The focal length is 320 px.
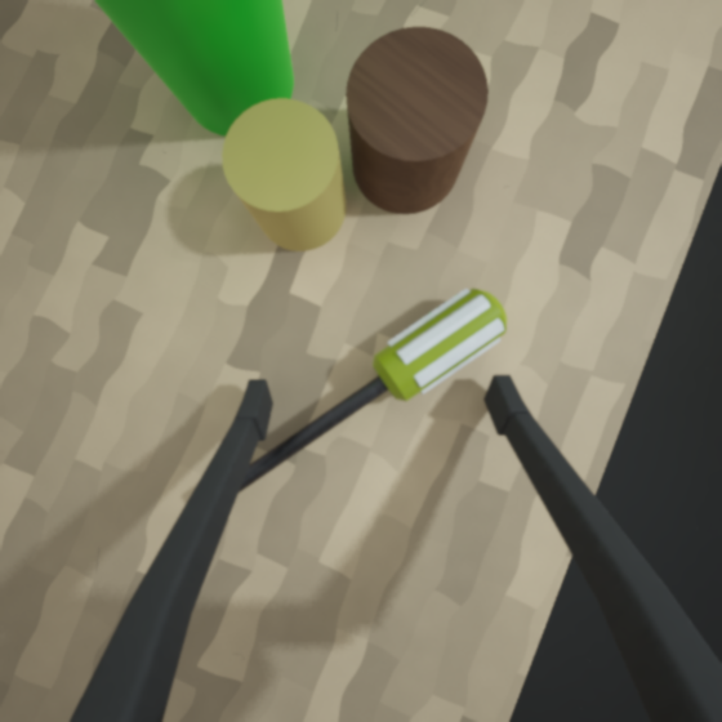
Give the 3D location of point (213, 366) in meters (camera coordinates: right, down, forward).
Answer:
(-0.065, 0.003, 0.142)

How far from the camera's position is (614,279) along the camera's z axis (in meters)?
0.139

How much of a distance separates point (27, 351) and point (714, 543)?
1361 millimetres

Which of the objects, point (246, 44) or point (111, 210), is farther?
point (111, 210)

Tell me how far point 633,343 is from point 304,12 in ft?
0.688

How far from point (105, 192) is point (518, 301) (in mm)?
193

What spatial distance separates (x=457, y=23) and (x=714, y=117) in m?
0.120

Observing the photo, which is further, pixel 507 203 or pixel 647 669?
pixel 507 203

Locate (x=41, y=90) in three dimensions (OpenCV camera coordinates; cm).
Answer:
(-15.0, -12.7, 15.3)

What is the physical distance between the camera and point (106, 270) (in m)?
0.147

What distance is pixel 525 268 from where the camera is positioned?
0.140m

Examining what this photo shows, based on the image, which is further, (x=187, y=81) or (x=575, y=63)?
(x=575, y=63)

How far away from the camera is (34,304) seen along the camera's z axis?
0.147 meters

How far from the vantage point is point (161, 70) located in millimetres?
116

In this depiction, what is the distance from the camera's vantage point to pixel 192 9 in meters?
0.094

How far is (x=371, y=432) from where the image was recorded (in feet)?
0.453

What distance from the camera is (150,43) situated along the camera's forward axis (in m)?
0.104
